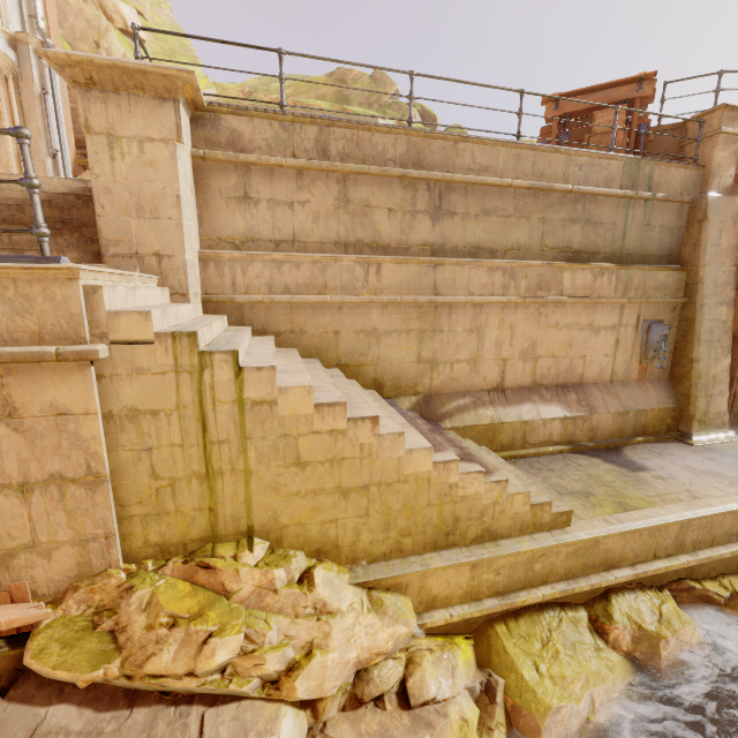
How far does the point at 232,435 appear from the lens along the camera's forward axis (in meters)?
3.70

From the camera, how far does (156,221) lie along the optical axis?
5.04m

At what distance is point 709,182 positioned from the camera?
785 cm

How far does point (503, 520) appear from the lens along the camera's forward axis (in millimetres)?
4797

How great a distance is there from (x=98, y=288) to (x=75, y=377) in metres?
0.80

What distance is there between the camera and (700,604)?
5656mm

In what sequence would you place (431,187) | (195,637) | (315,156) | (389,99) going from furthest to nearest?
(389,99) > (431,187) > (315,156) > (195,637)

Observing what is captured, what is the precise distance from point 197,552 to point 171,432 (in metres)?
1.30

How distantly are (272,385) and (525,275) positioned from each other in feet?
18.5

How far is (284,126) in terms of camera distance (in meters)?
5.78

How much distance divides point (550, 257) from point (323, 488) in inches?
253

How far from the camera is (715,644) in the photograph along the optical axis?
5613mm

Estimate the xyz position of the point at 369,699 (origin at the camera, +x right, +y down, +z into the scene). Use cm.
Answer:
(1, 342, 382)

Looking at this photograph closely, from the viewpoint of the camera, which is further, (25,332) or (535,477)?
(535,477)

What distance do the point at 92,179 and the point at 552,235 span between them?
303 inches

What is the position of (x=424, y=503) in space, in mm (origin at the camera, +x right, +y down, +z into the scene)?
(673, 1616, 4438)

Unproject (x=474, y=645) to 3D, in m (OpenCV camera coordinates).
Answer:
(1.33, 3.49, 4.66)

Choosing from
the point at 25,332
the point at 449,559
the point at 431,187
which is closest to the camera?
the point at 25,332

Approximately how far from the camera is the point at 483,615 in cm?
480

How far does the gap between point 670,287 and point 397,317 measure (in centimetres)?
635

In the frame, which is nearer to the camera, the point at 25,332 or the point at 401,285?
the point at 25,332

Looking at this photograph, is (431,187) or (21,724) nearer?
(21,724)

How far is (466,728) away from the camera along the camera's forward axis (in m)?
3.87
